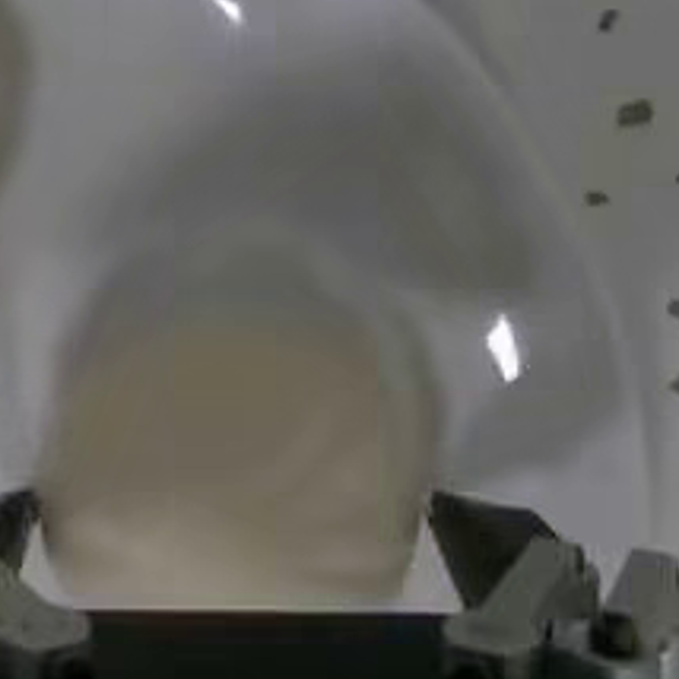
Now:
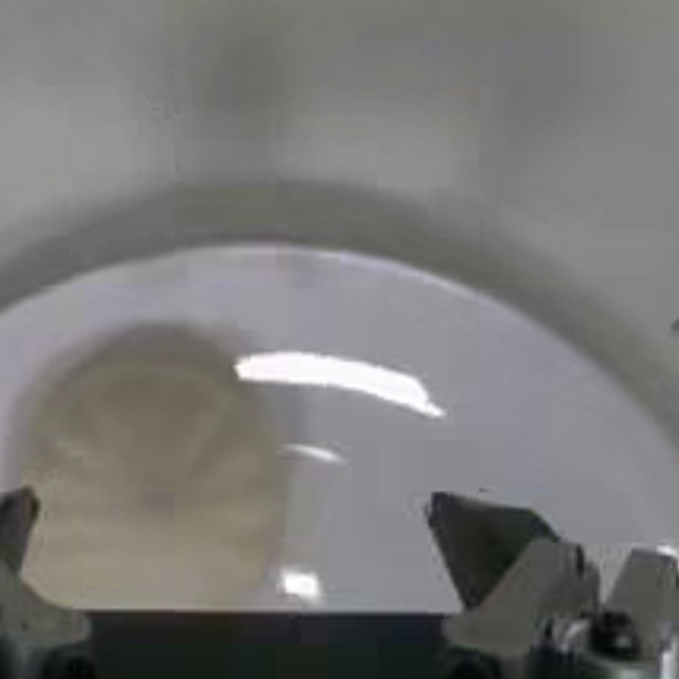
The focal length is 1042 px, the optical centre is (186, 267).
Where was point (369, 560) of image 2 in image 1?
[113, 288]
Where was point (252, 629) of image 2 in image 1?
on the gripper
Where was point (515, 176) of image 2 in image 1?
out of view
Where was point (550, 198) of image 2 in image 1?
out of view
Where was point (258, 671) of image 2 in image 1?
on the gripper
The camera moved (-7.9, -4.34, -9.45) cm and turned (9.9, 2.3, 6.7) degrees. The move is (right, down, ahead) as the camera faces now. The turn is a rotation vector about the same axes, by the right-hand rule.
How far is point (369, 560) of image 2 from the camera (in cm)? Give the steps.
Same point in image 1: (113, 288)
Lens distortion: small
With the camera's turn undone = (113, 288) rotated by (-9.9, -2.3, -6.7) degrees = (83, 482)
Parallax in x = 83 − 369 = -286 px
Pixels from centre = 83 − 186 = -103 px
Depth = (focal length × move right − pixels from centre × move ahead) ÷ parallax = (1042 × (-7.9) − (-103) × (-9.45)) ÷ (-286) = (-8231.8 − 973.35) ÷ (-286) = -9205.15 ÷ (-286) = 32.2 cm
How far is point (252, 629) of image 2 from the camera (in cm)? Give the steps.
Same point in image 1: it moves with the camera, so can't triangulate
Depth by eye ≈ 16.0 cm
